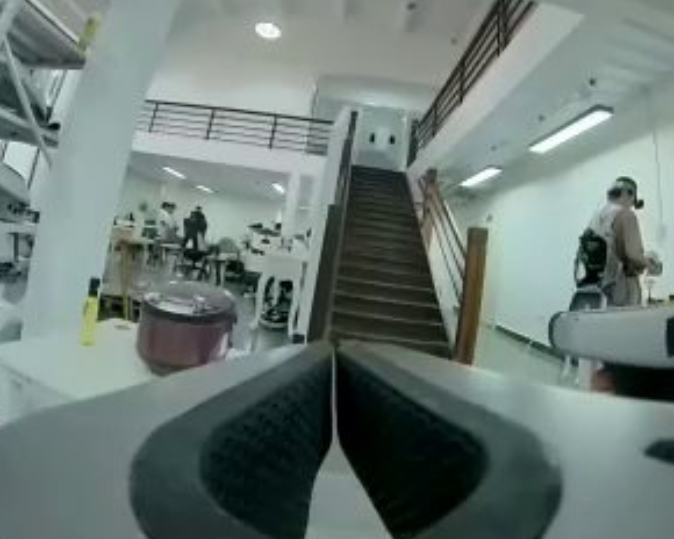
**The spot at pixel (431, 321) or the spot at pixel (282, 24), farther from camera?**
the spot at pixel (282, 24)

**How do the spot at pixel (342, 75) and the spot at pixel (442, 117) compare, which is closer to the camera?**
the spot at pixel (442, 117)

**Which of the spot at pixel (331, 319) and the spot at pixel (305, 175) is at the front, depth-wise?**
the spot at pixel (331, 319)

**What's the z-distance of the spot at pixel (110, 166) from the camera (m)?**
1.32 m

**Work out how far the spot at pixel (110, 166) is from the spot at pixel (431, 321). I need it in m.**
3.21 m

